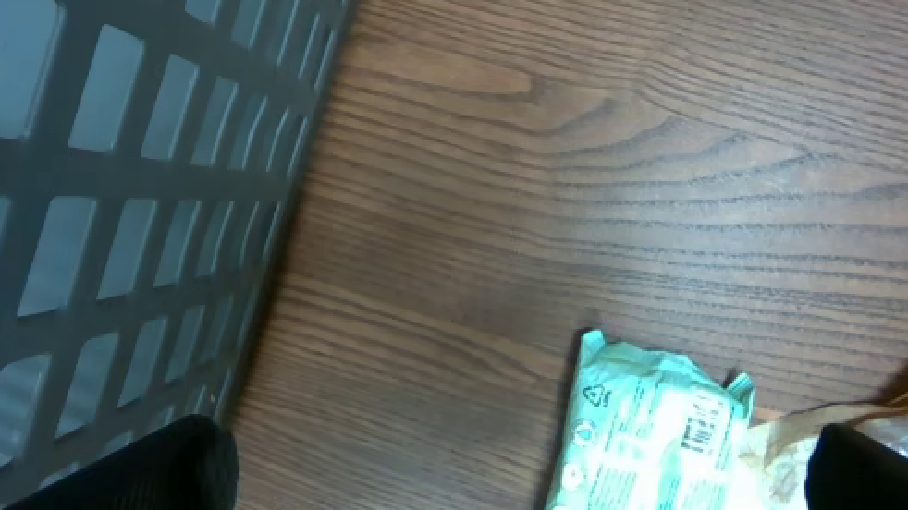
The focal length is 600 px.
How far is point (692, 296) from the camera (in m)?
0.28
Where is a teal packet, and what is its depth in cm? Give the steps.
Pixel: (655, 424)
Opposite edges: (562, 449), (726, 486)
Size in pixels = √((726 - 562)² + (486 - 449)²) = 168 px
Real size ≈ 7.1 cm
Depth = focal length · real size / size in pixels = 600 · 7.1 / 168 = 25.4 cm
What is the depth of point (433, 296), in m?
0.29
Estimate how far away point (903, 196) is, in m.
0.27
